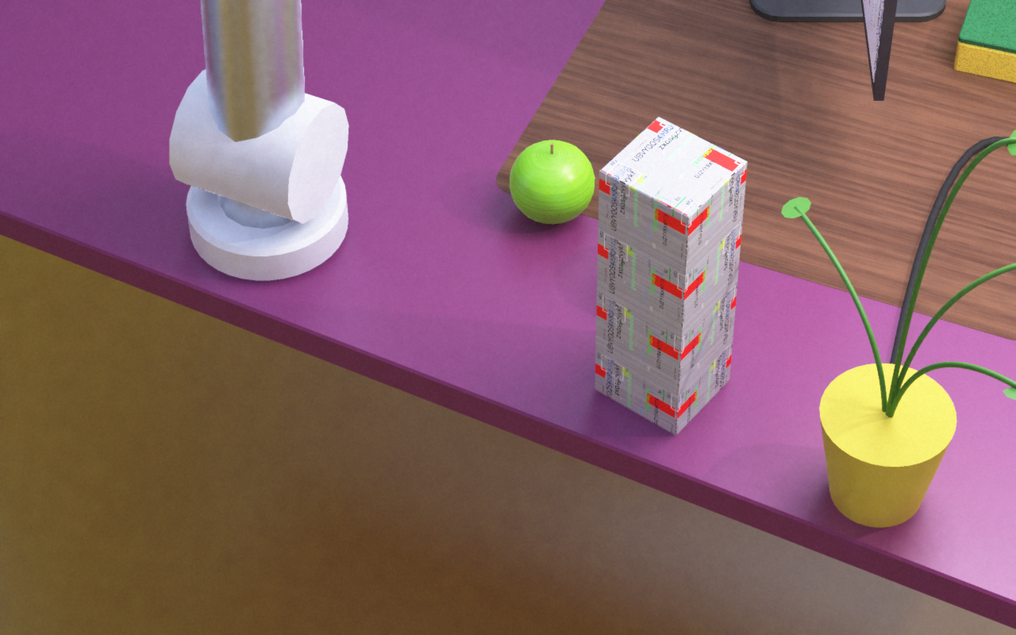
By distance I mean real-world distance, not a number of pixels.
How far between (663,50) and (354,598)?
2.355ft

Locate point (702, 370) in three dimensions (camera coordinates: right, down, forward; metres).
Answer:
(0.141, 0.038, 1.759)

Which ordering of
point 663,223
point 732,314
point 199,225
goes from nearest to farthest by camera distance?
1. point 663,223
2. point 732,314
3. point 199,225

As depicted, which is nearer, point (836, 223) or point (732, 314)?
point (732, 314)

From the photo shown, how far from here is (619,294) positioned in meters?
1.72

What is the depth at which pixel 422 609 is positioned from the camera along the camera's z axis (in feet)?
8.09

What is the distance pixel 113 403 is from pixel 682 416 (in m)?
1.05

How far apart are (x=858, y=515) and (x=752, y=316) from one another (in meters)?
0.21

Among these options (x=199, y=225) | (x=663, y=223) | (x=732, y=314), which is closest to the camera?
(x=663, y=223)

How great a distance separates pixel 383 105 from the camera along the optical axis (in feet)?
6.65

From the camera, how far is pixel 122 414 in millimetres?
2649

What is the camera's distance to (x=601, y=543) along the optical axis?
252.0 centimetres

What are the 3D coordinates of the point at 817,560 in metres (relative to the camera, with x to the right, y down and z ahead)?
(0.319, 0.251, 2.501)

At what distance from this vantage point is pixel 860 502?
1.70 metres

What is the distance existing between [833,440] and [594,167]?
1.322ft

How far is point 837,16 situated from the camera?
2.08m

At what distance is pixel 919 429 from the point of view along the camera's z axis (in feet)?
5.47

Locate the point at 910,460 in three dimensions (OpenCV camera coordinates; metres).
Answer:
(0.273, 0.097, 1.648)

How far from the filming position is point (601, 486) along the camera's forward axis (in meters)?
2.57

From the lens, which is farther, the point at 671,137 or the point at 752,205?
the point at 752,205

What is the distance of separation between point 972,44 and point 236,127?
632mm

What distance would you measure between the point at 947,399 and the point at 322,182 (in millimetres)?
510
